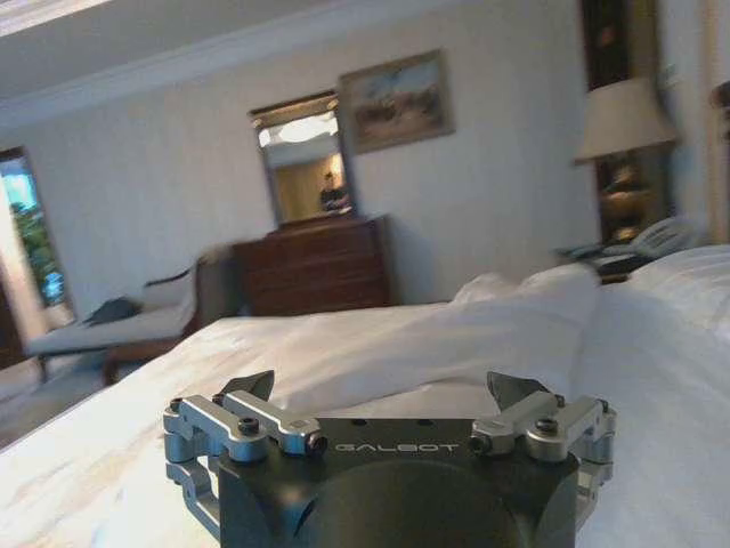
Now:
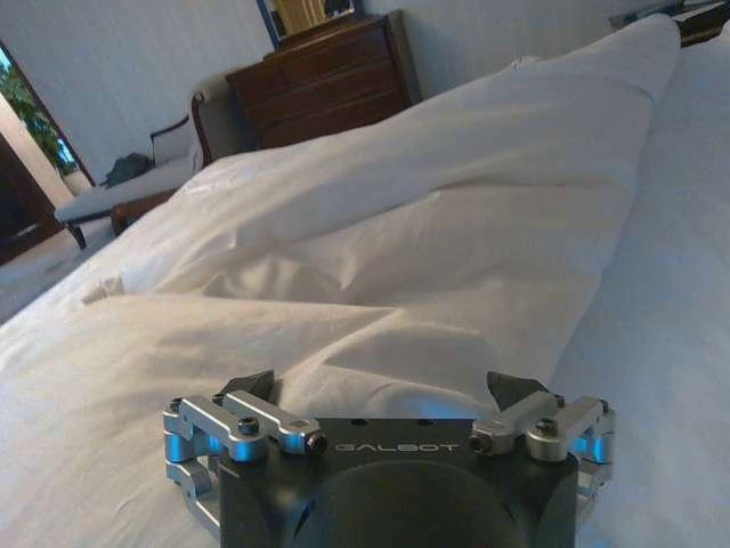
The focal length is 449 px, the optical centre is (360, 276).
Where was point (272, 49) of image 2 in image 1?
[274, 229]
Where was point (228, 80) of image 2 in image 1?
[234, 249]
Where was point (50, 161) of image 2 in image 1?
[37, 293]
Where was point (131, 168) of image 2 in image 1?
[118, 310]
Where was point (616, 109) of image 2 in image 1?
[553, 333]
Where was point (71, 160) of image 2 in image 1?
[54, 294]
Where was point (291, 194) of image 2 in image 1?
[329, 375]
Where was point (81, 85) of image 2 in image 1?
[95, 232]
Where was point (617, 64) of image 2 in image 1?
[553, 301]
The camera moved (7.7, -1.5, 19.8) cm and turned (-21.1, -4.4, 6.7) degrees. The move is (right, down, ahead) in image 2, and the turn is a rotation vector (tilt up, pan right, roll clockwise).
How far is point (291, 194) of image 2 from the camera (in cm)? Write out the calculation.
Same point in image 1: (329, 375)
Lens distortion: small
Without the rotation = (329, 375) rotated by (21.1, 4.4, -6.7) degrees = (366, 209)
Parallax in x = 366 - 291 = 75 px
Pixels from centre = 366 - 360 = 6 px
Depth = (focal length * move right - pixels from centre * move ahead) / parallax = (449 * 7.7 - 6 * 19.8) / 75 = (3457.3 - 118.8) / 75 = 3338.5 / 75 = 44.5 cm
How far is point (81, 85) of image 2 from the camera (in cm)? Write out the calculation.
Same point in image 1: (95, 232)
Lens distortion: small
Without the rotation = (95, 232) rotated by (21.1, 4.4, -6.7) degrees = (104, 90)
Parallax in x = 104 - 81 = 23 px
Pixels from centre = 104 - 360 = -256 px
Depth = (focal length * move right - pixels from centre * move ahead) / parallax = (449 * 7.7 - (-256) * 19.8) / 23 = (3457.3 - (-5068.8)) / 23 = 8526.1 / 23 = 370.7 cm
